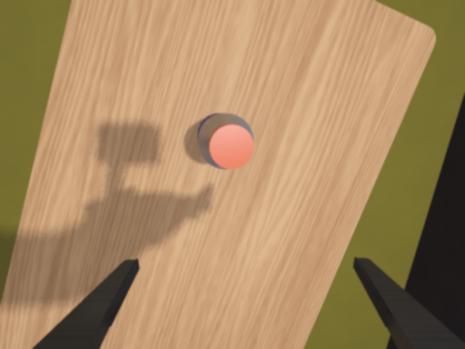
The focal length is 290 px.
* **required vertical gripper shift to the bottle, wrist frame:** Up by 13 millimetres
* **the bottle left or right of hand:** Left
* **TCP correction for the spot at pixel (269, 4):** Right by 25 millimetres; up by 116 millimetres
